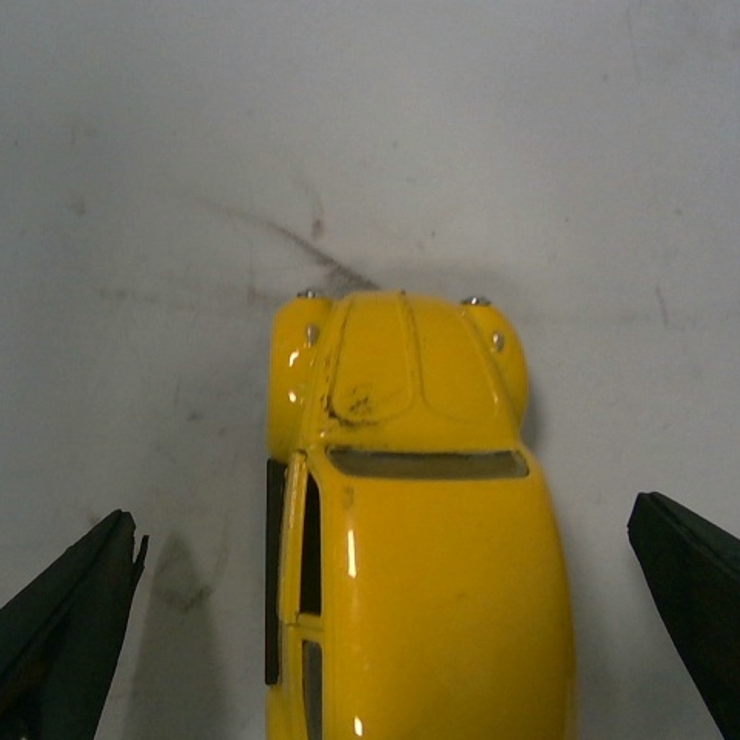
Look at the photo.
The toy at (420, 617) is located 2.5 centimeters from the end effector's fingertips.
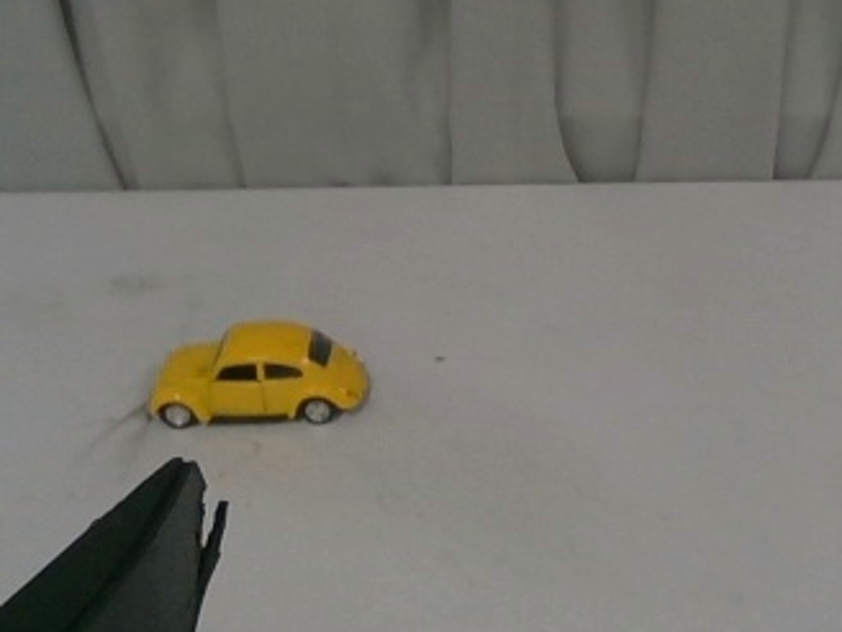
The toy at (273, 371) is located 38.4 centimeters from the end effector's fingertips.
